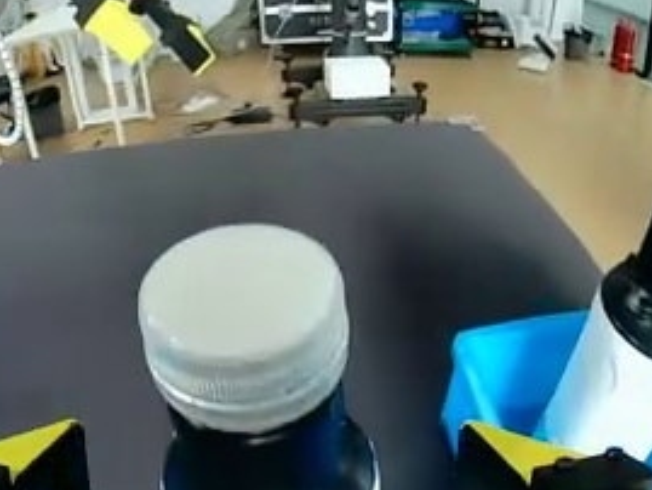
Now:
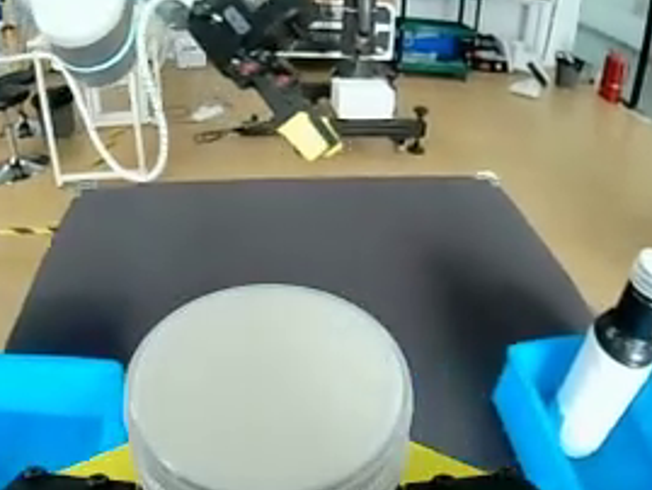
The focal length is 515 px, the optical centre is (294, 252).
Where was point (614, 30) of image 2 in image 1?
[622, 1]
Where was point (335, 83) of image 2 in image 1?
[328, 63]
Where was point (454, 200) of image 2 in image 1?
[416, 144]
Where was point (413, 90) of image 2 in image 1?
[413, 69]
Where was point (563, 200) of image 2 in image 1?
[577, 172]
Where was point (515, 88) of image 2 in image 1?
[522, 63]
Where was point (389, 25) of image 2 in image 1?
[386, 4]
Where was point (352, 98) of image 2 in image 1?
[346, 77]
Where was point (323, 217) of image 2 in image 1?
[239, 171]
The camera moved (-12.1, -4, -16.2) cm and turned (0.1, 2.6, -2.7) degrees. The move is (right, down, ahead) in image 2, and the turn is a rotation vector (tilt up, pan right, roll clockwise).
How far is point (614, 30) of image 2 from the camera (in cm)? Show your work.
Same point in image 1: (622, 1)
Lens distortion: too large to triangulate
Depth ≈ 368.3 cm
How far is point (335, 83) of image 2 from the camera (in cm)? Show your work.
Same point in image 1: (328, 63)
Lens distortion: too large to triangulate
Depth ≈ 257.3 cm
